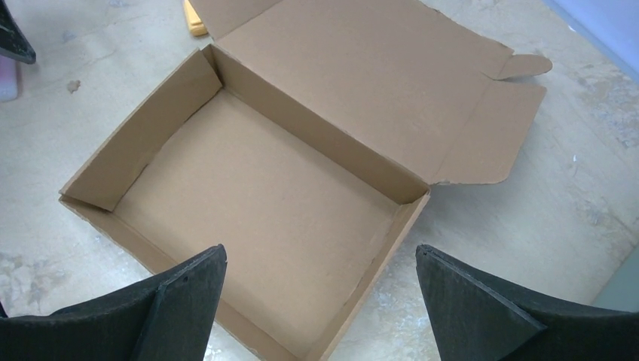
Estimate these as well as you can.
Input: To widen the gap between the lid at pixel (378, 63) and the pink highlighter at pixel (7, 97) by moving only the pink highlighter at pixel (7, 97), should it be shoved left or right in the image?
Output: left
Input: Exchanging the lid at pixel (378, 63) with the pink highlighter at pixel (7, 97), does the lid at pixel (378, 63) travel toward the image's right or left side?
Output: left
